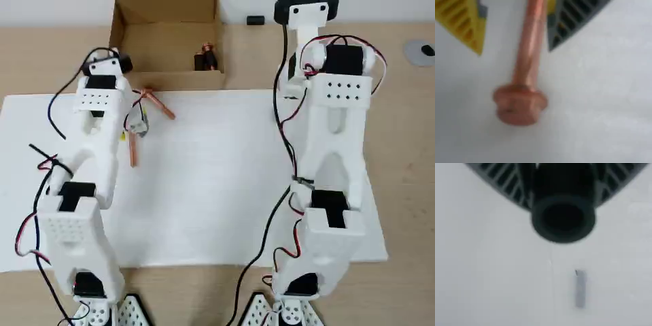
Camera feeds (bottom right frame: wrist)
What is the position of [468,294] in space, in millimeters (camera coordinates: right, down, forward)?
(-110, 74, 273)

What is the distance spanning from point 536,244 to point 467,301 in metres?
0.135

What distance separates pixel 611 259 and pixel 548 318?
0.402ft

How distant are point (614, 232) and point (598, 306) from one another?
0.345 ft

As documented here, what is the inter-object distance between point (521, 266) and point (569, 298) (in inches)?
3.24

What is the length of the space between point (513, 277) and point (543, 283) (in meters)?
0.045

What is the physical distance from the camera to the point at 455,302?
0.277 metres

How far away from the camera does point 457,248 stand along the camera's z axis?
0.869 ft

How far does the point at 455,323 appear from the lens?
0.924ft

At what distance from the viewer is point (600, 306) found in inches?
9.94

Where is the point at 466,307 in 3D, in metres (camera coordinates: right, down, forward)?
(-0.115, 0.094, 0.276)

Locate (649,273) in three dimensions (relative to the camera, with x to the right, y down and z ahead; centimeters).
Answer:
(14.3, 3.9, 23.9)

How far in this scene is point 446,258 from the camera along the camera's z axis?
0.881 feet

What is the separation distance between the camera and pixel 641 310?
247 mm

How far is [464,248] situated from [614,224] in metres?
0.213

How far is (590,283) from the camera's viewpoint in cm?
24.9

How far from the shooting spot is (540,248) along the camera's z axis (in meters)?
0.251

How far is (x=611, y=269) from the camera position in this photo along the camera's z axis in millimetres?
244
